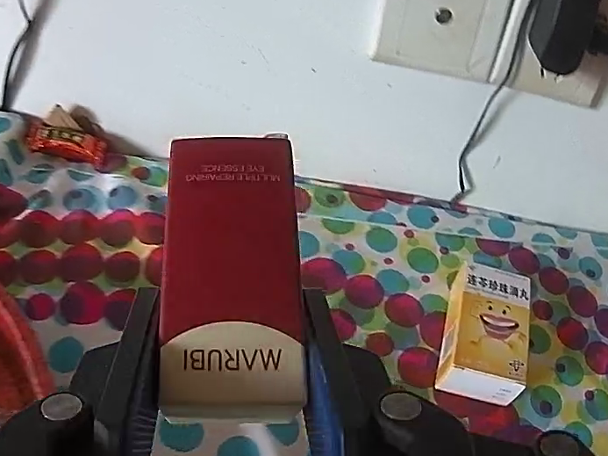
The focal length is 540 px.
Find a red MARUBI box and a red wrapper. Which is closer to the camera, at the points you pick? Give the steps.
Red MARUBI box: at (232, 265), depth ≈ 10.7 cm
Red wrapper: at (65, 138), depth ≈ 43.1 cm
Depths: 10.7 < 43.1
Closer: red MARUBI box
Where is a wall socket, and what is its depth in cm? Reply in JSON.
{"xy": [486, 19], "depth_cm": 31.1}
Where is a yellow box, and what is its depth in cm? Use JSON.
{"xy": [486, 336], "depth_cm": 29.0}
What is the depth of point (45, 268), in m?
0.353
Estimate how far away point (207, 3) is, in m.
0.358
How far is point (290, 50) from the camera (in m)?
0.367
